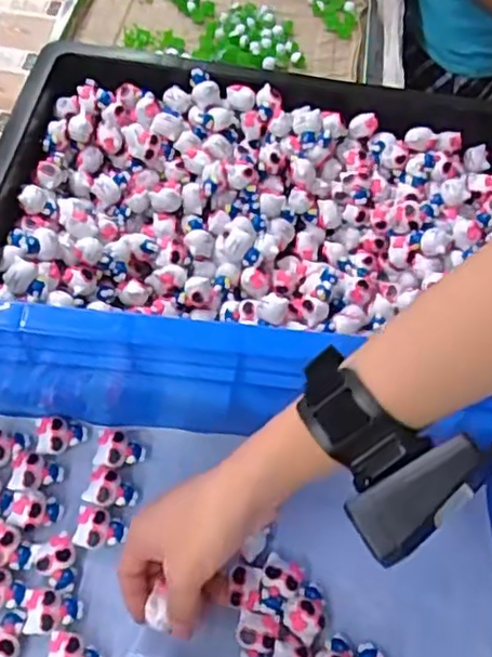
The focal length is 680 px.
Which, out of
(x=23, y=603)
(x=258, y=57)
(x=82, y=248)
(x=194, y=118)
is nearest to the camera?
(x=23, y=603)

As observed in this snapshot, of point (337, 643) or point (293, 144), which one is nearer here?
point (337, 643)

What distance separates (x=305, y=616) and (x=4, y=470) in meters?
0.222

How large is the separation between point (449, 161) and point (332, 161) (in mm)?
102

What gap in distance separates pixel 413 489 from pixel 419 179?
0.349m

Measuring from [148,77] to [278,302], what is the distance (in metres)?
0.270

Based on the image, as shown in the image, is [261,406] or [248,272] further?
[248,272]

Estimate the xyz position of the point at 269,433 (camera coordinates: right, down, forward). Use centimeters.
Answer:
(1.2, 5.3, 35.4)

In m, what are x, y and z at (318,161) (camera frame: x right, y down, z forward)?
(0.066, -0.153, 0.622)

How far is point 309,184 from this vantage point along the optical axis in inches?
23.97

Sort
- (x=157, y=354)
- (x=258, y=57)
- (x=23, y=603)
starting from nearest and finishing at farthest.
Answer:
1. (x=157, y=354)
2. (x=23, y=603)
3. (x=258, y=57)

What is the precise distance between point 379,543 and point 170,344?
0.490ft

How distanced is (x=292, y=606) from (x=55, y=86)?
1.570 ft

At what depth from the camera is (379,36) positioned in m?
0.820

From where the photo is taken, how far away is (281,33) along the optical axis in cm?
79.7

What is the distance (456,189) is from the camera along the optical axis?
23.48 inches

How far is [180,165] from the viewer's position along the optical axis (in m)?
0.600

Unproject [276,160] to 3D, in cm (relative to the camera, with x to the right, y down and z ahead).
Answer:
(2.7, -15.3, 61.5)

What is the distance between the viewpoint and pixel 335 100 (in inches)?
24.60

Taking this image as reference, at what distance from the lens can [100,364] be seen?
1.339ft

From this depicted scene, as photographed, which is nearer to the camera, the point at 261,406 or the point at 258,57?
the point at 261,406

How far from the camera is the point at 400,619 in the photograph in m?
0.463

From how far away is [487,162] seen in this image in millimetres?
654
